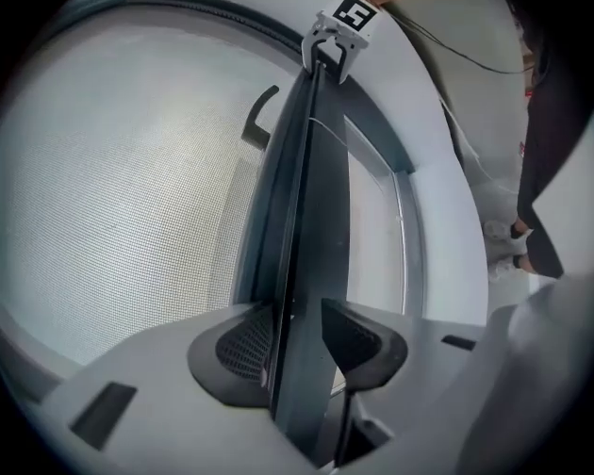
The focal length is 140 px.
nearer the camera? the surface at (313, 125) or the surface at (269, 290)
Options: the surface at (269, 290) | the surface at (313, 125)
-> the surface at (269, 290)
How far does the camera sit from the bar near (303, 231)?
Options: 16in | 5in | 27in | 9in
-> 5in
Let me know whether the surface at (338, 252) is farther from the camera than 3in.
Options: No | Yes
-> Yes
I want to know how far the surface at (171, 263) is from the camera.
Options: 1in | 3in | 5in | 8in
-> 5in
distance from camera to the surface at (195, 286)?
Options: 5in | 10in | 20in | 3in
-> 5in
Give me the depth of the surface at (307, 127).
Options: 6in | 19in | 11in | 35in
-> 6in
How far does the camera sit from the surface at (219, 197)?
Options: 3in | 11in | 2in | 6in
-> 6in
